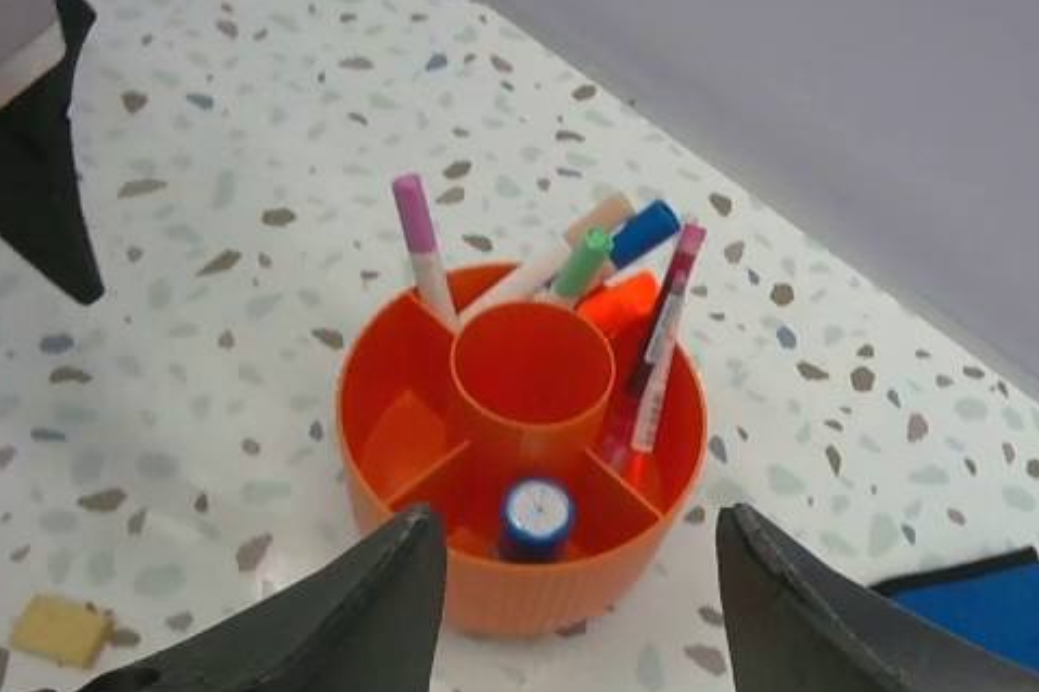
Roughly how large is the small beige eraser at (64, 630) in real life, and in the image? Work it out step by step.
Real size ≈ 3.9 cm
Edge pixels: (19, 616), (108, 645)
Size in the image = √((108 − 19)² + (645 − 616)²) = 94 px
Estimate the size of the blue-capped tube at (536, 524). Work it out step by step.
Real size ≈ 3.2 cm
Edge pixels: (535, 563), (539, 479)
Size in the image = √((539 − 535)² + (563 − 479)²) = 84 px
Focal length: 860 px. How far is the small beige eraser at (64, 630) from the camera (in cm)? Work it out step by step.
Distance = focal length × real size / size in the image = 860 × 3.9 / 94 = 35.7 cm
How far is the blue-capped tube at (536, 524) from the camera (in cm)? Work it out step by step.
Distance = focal length × real size / size in the image = 860 × 3.2 / 84 = 32.8 cm
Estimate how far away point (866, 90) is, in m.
0.51
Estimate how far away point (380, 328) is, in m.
0.36
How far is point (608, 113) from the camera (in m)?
0.58
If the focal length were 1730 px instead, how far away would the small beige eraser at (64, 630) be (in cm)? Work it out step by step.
Distance = focal length × real size / size in the image = 1730 × 3.9 / 94 = 71.8 cm
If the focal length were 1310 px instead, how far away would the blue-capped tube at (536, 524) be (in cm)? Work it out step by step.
Distance = focal length × real size / size in the image = 1310 × 3.2 / 84 = 49.9 cm
